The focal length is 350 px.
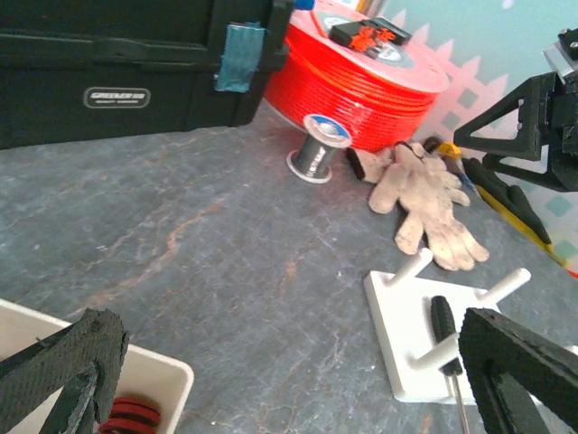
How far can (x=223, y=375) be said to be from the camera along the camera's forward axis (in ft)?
0.83

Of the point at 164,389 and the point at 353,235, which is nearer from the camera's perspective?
the point at 164,389

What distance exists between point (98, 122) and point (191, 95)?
100mm

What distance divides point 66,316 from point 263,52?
325 millimetres

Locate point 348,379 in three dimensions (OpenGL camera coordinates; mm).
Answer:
(43, -128, -285)

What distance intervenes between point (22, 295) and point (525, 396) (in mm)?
292

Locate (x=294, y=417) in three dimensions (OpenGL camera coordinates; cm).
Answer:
(0.0, -14.0, -25.0)

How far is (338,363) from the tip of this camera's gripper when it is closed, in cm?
21.6

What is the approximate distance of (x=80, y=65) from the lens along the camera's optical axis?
0.29m

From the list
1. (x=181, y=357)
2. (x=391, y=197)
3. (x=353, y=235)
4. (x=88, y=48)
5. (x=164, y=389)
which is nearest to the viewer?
(x=164, y=389)

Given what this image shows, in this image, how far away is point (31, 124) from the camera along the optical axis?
0.31 metres

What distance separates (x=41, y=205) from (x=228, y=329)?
190mm

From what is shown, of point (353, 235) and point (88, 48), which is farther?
point (353, 235)

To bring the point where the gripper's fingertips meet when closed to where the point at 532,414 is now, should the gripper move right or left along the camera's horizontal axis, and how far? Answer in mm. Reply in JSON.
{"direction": "right", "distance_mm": 54}

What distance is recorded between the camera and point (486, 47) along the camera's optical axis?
64.9 cm

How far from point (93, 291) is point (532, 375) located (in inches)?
10.91

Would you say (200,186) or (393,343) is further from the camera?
(200,186)

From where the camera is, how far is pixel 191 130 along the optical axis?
1.445 feet

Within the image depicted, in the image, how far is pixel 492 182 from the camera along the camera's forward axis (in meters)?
0.61

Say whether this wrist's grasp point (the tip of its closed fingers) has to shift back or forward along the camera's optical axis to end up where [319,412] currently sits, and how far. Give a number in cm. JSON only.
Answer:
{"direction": "forward", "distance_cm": 16.2}

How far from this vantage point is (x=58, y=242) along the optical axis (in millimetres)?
278

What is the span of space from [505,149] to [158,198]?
12.46 inches

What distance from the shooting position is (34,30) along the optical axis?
0.856 ft

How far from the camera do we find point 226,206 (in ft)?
1.22

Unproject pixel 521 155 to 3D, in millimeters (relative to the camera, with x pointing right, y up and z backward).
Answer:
(183, 52, -281)

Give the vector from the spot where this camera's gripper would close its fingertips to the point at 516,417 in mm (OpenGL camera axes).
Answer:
(50, -11, 16)

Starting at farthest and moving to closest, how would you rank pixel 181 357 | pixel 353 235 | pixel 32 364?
pixel 353 235, pixel 181 357, pixel 32 364
